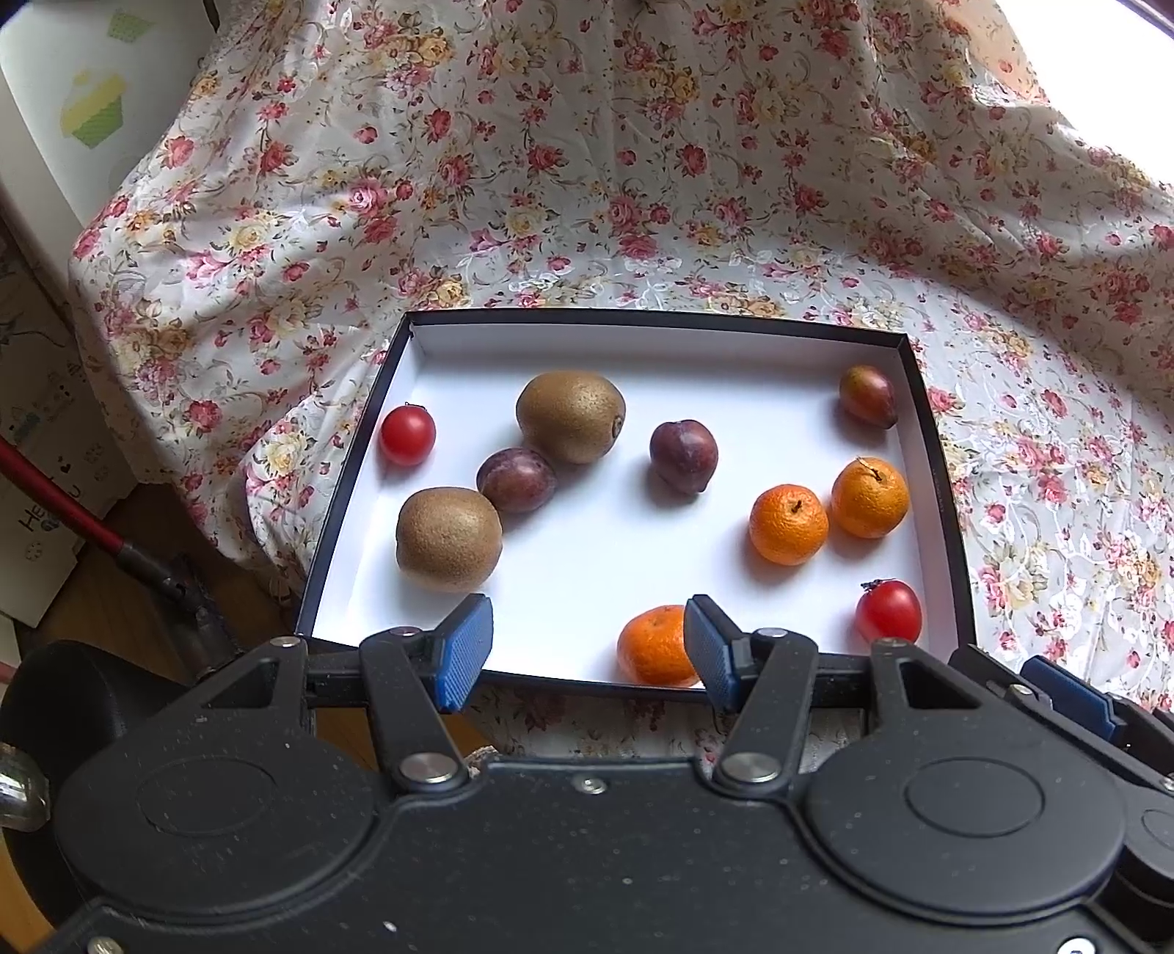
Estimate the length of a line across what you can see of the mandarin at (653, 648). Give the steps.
True span ≈ 3.4 cm
Endpoints: (646, 610), (661, 687)
Span in pixels = √((661 − 646)² + (687 − 610)²) = 78 px
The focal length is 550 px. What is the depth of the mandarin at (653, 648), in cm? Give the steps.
Distance = focal length × true span ÷ span in pixels = 550 × 3.4 ÷ 78 = 24.0 cm
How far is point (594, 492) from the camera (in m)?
0.293
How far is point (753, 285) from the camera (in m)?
0.383
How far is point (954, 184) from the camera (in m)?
0.330
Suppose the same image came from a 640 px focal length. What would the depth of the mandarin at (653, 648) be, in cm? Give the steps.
Distance = focal length × true span ÷ span in pixels = 640 × 3.4 ÷ 78 = 27.9 cm
